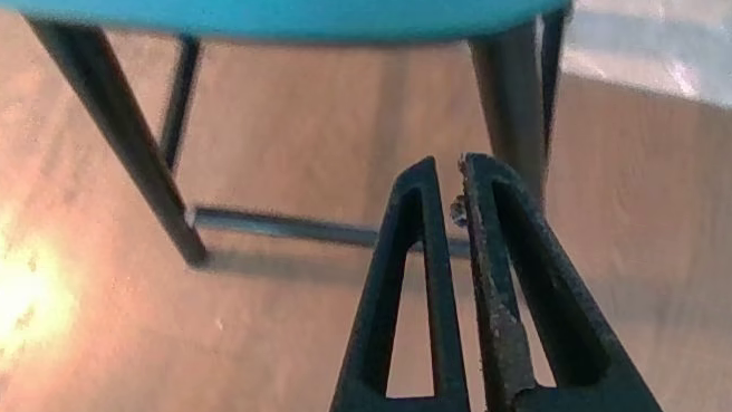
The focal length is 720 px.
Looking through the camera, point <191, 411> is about 82cm away.
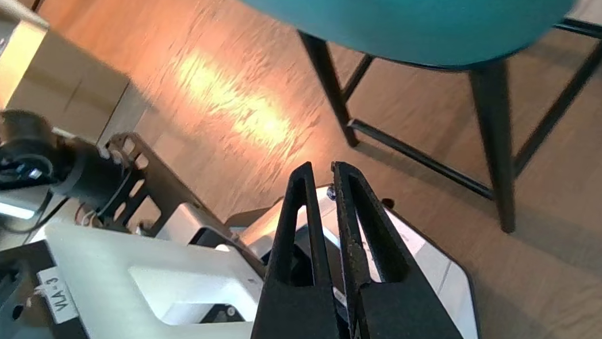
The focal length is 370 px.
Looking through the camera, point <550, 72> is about 81cm away.
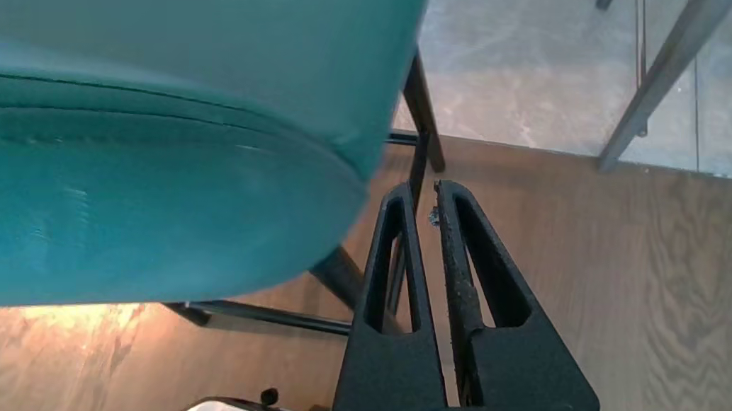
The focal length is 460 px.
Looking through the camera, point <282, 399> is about 81cm away.
